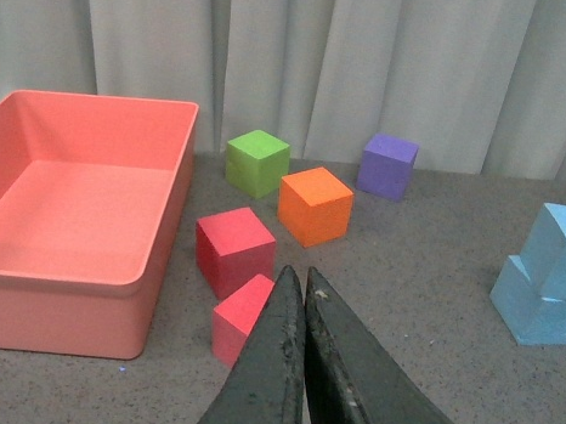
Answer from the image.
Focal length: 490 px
### The surface at x=369, y=41 is how far from the camera?
61.9 cm

### Does the surface at x=380, y=116 fall at a range of less than 100 cm from the camera? True or false?
true

### What's the camera depth reading for the surface at x=390, y=77?
67.3 cm

